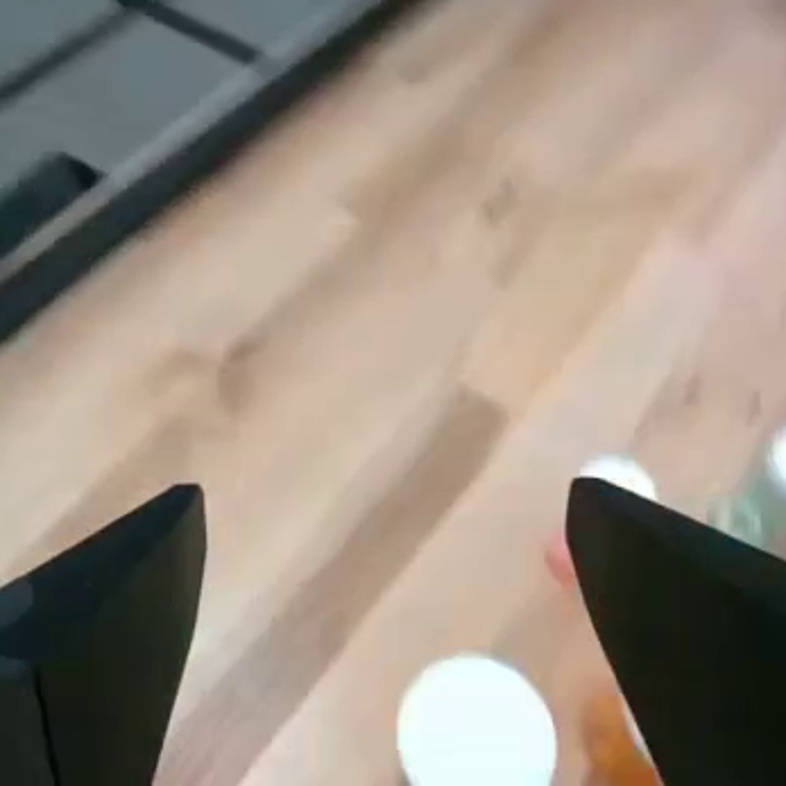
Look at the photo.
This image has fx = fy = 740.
The hand-frame displacement from the fingertips to the white cap at pixel (476,721) is 0.037 m right, 0.108 m down and 0.069 m forward.
